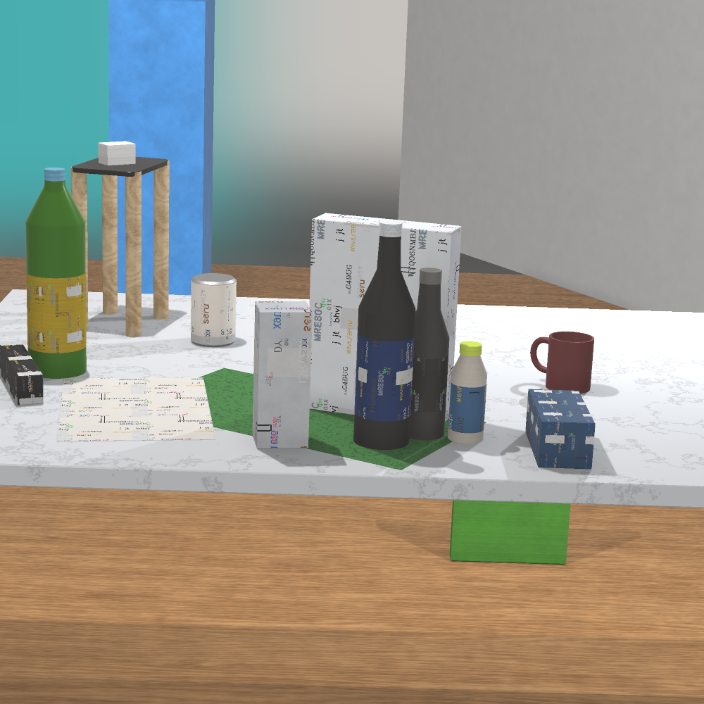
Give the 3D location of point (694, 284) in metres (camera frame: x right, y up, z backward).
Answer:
(1.301, 0.255, -5.842)

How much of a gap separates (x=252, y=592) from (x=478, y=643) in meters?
0.531

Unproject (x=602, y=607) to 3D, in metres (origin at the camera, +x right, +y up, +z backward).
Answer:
(0.554, -0.564, -3.397)

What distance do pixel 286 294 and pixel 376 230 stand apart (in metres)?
4.109

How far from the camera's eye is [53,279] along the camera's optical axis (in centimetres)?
227.9

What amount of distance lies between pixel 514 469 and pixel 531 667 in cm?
121.4

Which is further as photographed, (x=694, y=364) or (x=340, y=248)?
(x=694, y=364)

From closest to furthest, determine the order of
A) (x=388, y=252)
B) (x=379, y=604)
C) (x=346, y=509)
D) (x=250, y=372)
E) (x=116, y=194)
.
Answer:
(x=388, y=252), (x=250, y=372), (x=116, y=194), (x=379, y=604), (x=346, y=509)

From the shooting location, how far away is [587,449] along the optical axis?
200.2cm

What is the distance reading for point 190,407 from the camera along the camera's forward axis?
7.221 feet

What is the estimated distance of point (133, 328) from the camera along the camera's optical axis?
2.565m

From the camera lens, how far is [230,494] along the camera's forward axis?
399.0 cm

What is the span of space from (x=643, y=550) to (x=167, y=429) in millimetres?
1919

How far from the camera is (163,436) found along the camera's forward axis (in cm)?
207.5

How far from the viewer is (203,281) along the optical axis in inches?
98.50

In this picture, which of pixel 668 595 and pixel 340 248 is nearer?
pixel 340 248

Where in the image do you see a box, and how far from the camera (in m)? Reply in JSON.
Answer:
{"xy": [21, 374], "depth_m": 2.184}

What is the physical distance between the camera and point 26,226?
2.283 m
